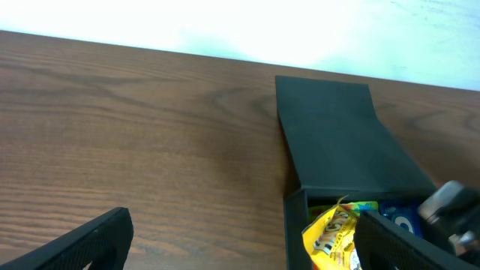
Q1. The yellow packet at (327, 235): how far above or below the gripper axis, as the wrist camera sees it? Answer in mm. Reply in plain English.
A1. Roughly 161mm down.

Q2. Please estimate the fingertips' distance from the blue packet at (400, 212). Answer in mm. Reply in plain English.
A2. Roughly 354mm.

Q3. Looking at the image, how far left or right of the fingertips is the lid at (350, 157)? Answer in mm. Reply in plain English.
A3. Roughly 164mm to the right for the lid at (350, 157).

Q4. The yellow packet at (327, 235), relative to the gripper: left side or right side? Reply in plain English.
A4. Looks like right.

Q5. Can you tell how far the lid at (350, 157) is from the camera? Answer in mm. Reply in plain English.
A5. Somewhere near 367mm.

